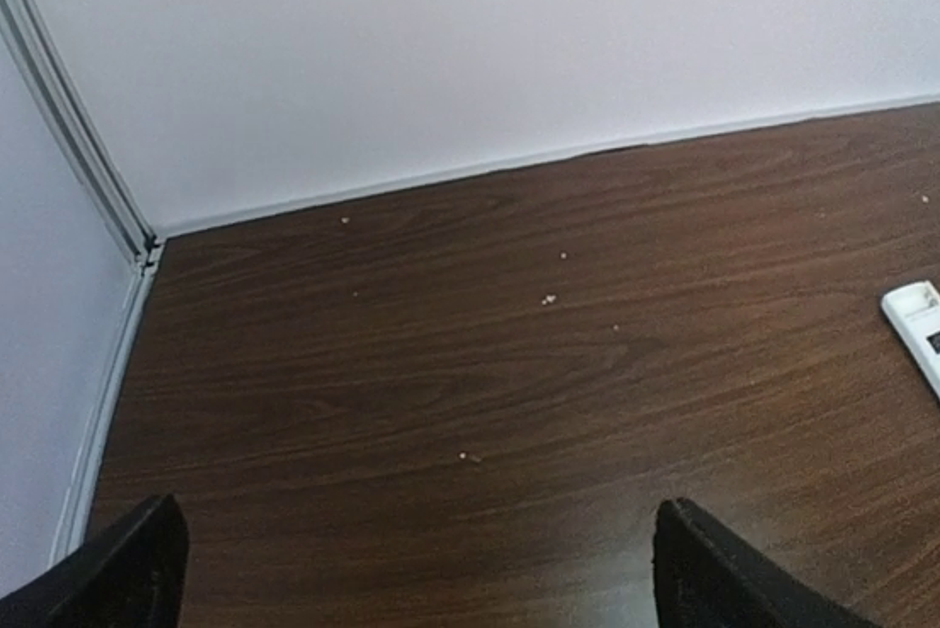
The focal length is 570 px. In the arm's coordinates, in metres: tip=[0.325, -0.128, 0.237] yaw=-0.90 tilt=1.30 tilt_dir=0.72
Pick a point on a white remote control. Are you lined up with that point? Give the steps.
White remote control: at (901, 300)
Going straight down, the gripper lands: below the image
Gap right in the image ≈ 0.341 m
Gap up in the image ≈ 0.185 m
Image right, in the arm's axes = (cos(yaw), sin(yaw)) = (cos(-0.90), sin(-0.90)) = (0.622, -0.783)
Image up, in the arm's axes = (-sin(yaw), cos(yaw)) = (0.783, 0.622)
Move = gap right * image right + gap up * image up = 0.341 * (0.622, -0.783) + 0.185 * (0.783, 0.622) = (0.357, -0.152) m
Target = tip + move = (0.325, -0.128) + (0.357, -0.152) = (0.682, -0.280) m
Length of the move = sqrt(0.357^2 + (-0.152)^2) = 0.388 m
Lined up (within 0.02 m)? 0.388 >= 0.02, so no
